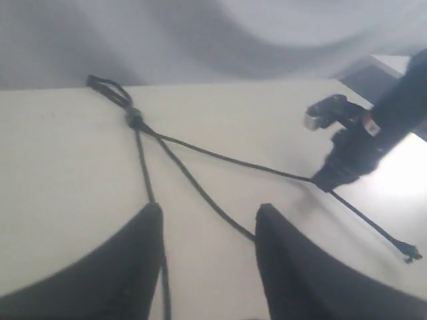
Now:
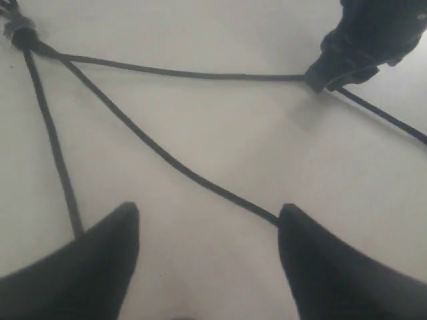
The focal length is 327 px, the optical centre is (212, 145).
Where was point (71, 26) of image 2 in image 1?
[161, 120]
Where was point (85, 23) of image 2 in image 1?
[169, 120]
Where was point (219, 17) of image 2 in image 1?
[253, 134]
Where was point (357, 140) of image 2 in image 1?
[342, 224]
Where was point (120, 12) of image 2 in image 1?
[191, 118]
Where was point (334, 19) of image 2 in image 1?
[328, 150]
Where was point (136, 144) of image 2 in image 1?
[199, 194]
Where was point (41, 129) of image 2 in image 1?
[142, 173]
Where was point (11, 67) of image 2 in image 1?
[125, 135]
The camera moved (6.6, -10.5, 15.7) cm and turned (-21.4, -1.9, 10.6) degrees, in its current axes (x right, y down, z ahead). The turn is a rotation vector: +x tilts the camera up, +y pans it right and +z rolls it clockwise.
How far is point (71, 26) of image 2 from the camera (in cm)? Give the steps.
In image 1: (161, 120)
Lens distortion: small
Corrected for the turn = (161, 120) rotated by (21.4, 1.9, -10.6) degrees = (151, -1)
Disparity in x = 151 - 71 = 80 px
Pixels from centre = 151 - 212 = -61 px
Depth = (focal length * move right - pixels from centre * move ahead) / disparity = (327 * 6.6 - (-61) * 15.7) / 80 = (2158.2 - (-957.7)) / 80 = 3115.9 / 80 = 38.9 cm
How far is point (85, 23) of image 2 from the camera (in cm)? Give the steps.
In image 1: (169, 120)
Lens distortion: small
Corrected for the turn = (169, 120) rotated by (21.4, 1.9, -10.6) degrees = (160, -3)
Disparity in x = 160 - 85 = 75 px
Pixels from centre = 160 - 212 = -52 px
Depth = (focal length * move right - pixels from centre * move ahead) / disparity = (327 * 6.6 - (-52) * 15.7) / 75 = (2158.2 - (-816.4)) / 75 = 2974.6 / 75 = 39.7 cm
